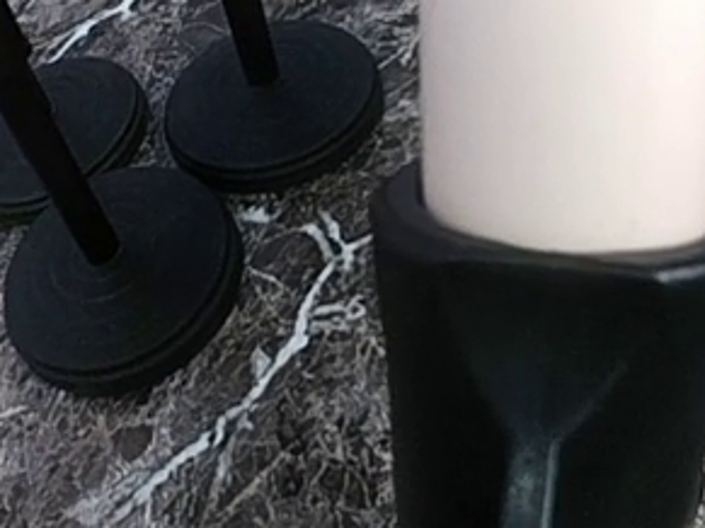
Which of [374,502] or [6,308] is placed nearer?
[374,502]

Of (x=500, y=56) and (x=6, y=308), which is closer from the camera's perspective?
(x=500, y=56)

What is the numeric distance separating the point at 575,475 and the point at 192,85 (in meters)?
0.36

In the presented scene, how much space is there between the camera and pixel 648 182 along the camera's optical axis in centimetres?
7.3

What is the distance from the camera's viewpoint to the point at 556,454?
0.07 meters

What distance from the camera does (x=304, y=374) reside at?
0.32 meters

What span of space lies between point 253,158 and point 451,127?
0.30 metres

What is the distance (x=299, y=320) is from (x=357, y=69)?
0.13 meters

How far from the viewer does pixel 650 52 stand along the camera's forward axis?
0.07m

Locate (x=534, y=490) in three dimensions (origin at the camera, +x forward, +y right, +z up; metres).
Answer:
(0.074, 0.017, -0.021)

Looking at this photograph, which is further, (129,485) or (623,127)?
(129,485)

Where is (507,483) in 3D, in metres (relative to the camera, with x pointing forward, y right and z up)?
(0.076, 0.014, -0.021)

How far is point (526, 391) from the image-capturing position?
7.4 centimetres

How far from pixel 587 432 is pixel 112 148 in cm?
35.7

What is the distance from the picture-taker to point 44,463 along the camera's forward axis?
0.31 meters

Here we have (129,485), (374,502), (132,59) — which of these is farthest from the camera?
(132,59)

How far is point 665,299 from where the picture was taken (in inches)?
2.78

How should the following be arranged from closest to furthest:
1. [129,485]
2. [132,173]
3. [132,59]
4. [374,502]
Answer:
[374,502] → [129,485] → [132,173] → [132,59]

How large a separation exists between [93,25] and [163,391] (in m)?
0.27

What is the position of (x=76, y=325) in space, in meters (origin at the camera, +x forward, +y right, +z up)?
(0.328, -0.113, -0.025)

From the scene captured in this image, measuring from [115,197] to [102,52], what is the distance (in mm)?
143

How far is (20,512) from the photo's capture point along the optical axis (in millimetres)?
302

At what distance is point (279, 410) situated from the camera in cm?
31.0
